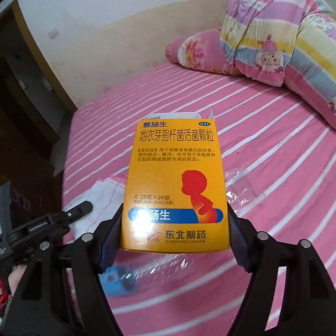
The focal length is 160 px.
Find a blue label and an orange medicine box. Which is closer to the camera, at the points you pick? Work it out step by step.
Blue label: pixel (127, 279), depth ~ 22.4 cm
Orange medicine box: pixel (174, 186), depth ~ 10.3 cm
Comparison: 10.3 < 22.4
Answer: orange medicine box
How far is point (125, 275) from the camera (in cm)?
22.8
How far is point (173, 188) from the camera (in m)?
0.10
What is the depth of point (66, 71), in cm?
97.3
